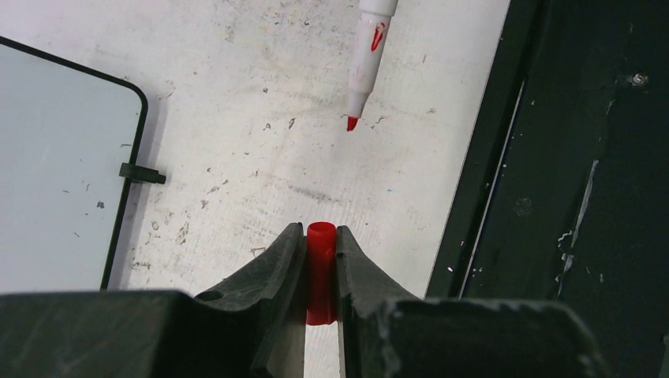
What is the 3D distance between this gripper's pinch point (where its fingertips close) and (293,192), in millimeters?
161

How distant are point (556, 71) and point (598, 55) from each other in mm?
33

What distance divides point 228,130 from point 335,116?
10.6 cm

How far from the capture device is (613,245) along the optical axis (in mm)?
248

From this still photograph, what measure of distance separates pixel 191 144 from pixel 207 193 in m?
0.05

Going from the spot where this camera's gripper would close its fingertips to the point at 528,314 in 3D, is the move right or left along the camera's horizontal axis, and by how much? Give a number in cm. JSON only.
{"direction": "right", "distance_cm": 2.4}

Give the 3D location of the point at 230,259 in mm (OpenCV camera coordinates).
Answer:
(-92, 60, 309)

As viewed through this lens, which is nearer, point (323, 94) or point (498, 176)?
point (498, 176)

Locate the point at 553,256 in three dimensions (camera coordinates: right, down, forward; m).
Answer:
(0.167, 0.048, 0.256)

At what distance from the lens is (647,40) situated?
10.44 inches

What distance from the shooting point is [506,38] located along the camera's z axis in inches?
11.43

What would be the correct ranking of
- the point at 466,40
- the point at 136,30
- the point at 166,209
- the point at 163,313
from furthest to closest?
the point at 136,30 > the point at 166,209 > the point at 466,40 > the point at 163,313

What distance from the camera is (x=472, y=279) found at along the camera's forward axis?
0.875ft

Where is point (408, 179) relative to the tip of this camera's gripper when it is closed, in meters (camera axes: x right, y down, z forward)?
(0.069, -0.028, 0.138)

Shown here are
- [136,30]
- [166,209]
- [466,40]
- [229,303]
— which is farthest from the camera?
[136,30]

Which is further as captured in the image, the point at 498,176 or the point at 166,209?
the point at 166,209

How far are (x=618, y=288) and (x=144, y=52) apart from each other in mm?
483

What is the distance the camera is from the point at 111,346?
3.1cm

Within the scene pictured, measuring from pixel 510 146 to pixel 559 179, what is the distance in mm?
45

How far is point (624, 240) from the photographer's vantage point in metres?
0.25

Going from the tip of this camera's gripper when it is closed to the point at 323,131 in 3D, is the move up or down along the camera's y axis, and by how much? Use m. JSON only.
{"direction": "up", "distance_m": 0.073}

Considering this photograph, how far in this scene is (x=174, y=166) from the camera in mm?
337

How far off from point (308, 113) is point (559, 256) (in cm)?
23.6

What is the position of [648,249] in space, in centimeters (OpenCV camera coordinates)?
(22.8, 4.0, 24.3)

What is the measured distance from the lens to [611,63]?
268mm

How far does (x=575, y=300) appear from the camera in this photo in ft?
0.81
